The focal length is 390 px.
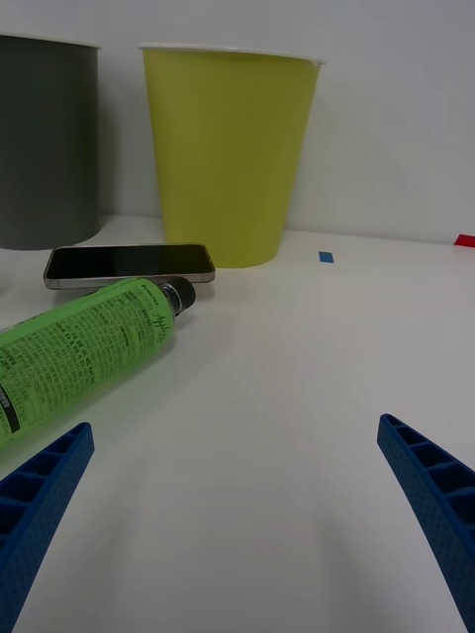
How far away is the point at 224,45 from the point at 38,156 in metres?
0.283

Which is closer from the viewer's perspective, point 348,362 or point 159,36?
point 348,362

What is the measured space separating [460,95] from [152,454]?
1.955ft

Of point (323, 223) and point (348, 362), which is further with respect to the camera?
point (323, 223)

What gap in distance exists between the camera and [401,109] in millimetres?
535

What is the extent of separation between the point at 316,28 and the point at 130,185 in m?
0.338

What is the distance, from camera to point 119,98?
550 millimetres

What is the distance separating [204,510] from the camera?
213mm

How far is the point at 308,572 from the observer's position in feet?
0.623

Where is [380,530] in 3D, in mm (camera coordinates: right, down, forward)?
(79, 117, 210)

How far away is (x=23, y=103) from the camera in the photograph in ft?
1.329

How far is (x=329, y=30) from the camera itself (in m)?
0.493

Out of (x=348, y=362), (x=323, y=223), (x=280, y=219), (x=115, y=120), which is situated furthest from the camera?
(x=323, y=223)

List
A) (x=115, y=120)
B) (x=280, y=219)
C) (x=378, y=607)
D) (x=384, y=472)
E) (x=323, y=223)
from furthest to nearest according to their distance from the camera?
(x=323, y=223)
(x=115, y=120)
(x=280, y=219)
(x=384, y=472)
(x=378, y=607)

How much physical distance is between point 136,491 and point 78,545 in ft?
0.126

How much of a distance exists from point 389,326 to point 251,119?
252 millimetres

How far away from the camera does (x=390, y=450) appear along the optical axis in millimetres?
135

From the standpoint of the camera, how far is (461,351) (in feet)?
1.197

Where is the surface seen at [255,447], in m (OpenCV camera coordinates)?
(0.013, 0.085, 0.253)

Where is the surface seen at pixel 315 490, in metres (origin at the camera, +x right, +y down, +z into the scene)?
(0.047, 0.103, 0.229)

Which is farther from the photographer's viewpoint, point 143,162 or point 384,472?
point 143,162

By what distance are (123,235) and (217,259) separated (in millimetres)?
165

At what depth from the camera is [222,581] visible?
0.184m
